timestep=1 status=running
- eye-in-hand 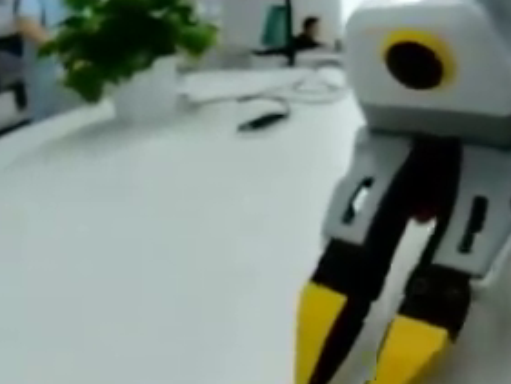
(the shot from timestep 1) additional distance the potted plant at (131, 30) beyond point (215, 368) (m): 0.47
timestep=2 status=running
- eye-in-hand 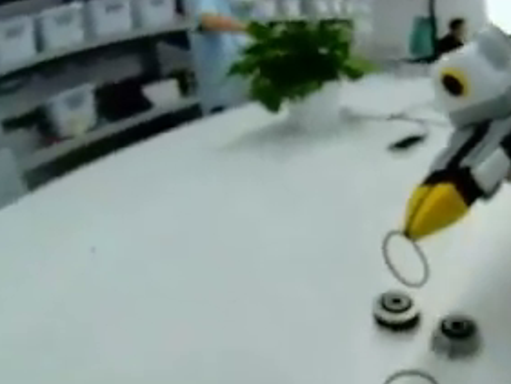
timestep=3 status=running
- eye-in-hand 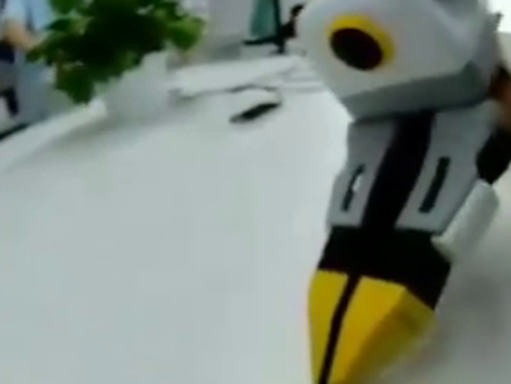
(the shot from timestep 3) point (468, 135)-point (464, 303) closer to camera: point (468, 135)
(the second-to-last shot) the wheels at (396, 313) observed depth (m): 0.30
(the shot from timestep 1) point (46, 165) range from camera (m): 0.56
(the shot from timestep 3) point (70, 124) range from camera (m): 0.91
